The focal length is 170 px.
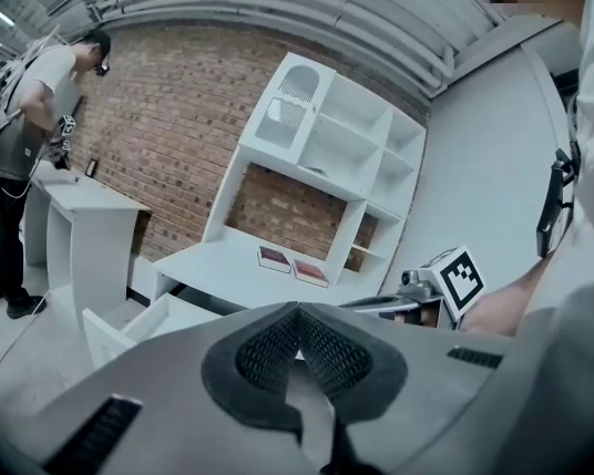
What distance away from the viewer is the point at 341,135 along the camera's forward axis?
0.85 meters

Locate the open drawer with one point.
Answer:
(139,326)

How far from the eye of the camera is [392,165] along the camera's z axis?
93.7 cm

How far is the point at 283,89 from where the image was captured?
2.239ft

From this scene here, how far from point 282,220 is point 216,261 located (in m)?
0.55

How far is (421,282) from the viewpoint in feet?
0.59

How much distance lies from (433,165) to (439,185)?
0.21m

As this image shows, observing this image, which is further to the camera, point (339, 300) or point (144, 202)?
point (144, 202)

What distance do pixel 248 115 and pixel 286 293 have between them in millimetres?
1130

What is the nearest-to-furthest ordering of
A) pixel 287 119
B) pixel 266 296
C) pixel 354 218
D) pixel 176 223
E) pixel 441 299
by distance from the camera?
pixel 441 299 < pixel 266 296 < pixel 287 119 < pixel 354 218 < pixel 176 223

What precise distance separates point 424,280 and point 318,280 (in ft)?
2.23

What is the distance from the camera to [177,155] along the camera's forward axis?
921mm

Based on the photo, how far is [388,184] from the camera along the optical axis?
107.8 cm

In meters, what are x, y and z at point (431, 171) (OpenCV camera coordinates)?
(1.115, -0.525, 1.093)

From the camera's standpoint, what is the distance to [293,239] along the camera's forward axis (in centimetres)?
112.3

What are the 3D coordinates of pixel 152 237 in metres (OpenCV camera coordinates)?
(-1.026, 0.022, 0.983)

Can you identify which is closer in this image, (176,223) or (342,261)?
(342,261)

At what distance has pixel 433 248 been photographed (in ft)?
3.21
